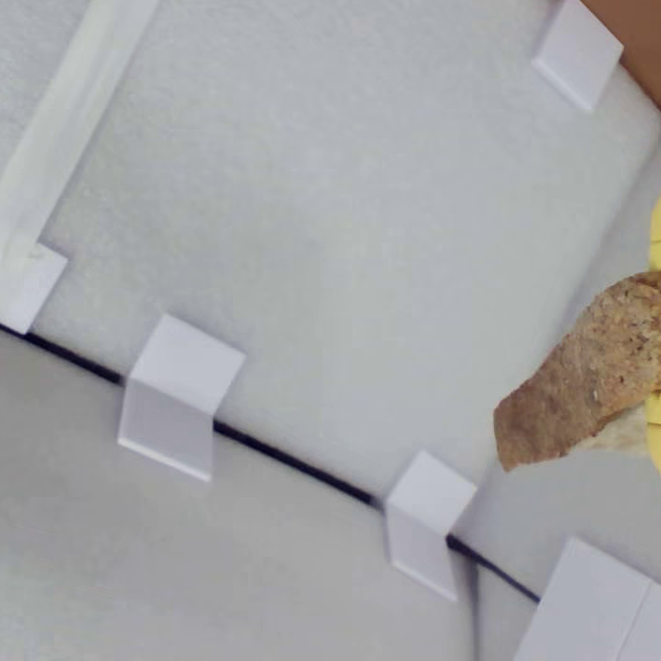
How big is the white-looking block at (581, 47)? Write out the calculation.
Actual size ≈ 6.4 cm
Edges: (550, 82), (603, 24)
Apparent size = √((603 − 550)² + (82 − 24)²) = 79 px
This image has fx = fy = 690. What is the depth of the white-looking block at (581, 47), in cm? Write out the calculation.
Depth = focal length × actual size / apparent size = 690 × 6.4 / 79 = 55.9 cm
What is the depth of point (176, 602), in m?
0.40
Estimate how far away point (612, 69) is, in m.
0.56
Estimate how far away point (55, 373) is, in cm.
45.4
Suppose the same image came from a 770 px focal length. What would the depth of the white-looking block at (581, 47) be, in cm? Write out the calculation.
Depth = focal length × actual size / apparent size = 770 × 6.4 / 79 = 62.4 cm
